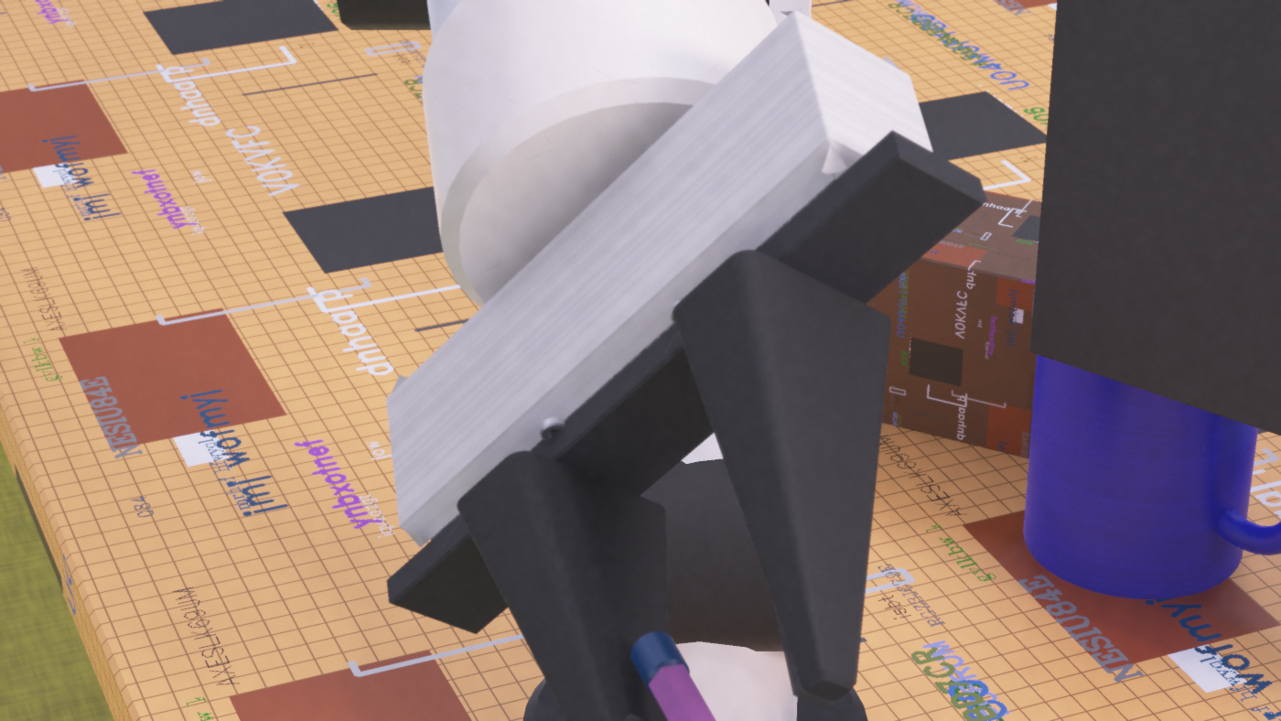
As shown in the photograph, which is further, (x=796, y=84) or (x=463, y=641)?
(x=463, y=641)

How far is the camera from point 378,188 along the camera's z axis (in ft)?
3.96

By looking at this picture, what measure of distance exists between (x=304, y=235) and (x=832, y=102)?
0.77 meters

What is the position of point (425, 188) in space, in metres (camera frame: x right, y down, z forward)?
(-0.098, -0.079, 1.206)

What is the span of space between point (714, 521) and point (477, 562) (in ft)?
0.87

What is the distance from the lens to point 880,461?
0.99 meters

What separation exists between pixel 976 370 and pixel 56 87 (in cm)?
54.6

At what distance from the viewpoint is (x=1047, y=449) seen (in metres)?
0.91

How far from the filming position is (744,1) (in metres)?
0.47

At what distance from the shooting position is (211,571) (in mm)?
926

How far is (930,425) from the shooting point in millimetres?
1005

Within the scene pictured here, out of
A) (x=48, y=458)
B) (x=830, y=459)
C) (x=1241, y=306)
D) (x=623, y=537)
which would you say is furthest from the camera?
(x=48, y=458)

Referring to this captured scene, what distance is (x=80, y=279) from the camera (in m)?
1.13

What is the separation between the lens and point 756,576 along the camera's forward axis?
723 mm

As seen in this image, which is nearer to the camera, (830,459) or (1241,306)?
(830,459)

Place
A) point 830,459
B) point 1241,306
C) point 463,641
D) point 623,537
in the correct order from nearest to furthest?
point 830,459 → point 623,537 → point 1241,306 → point 463,641

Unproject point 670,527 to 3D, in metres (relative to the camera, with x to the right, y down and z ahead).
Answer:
(0.008, 0.045, 0.719)

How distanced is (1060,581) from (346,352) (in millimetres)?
314

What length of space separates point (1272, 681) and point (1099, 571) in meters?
0.07

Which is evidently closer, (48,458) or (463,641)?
(463,641)

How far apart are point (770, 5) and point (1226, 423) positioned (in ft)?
0.90

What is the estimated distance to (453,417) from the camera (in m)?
0.46

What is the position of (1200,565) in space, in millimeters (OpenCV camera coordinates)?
(192, 70, 906)
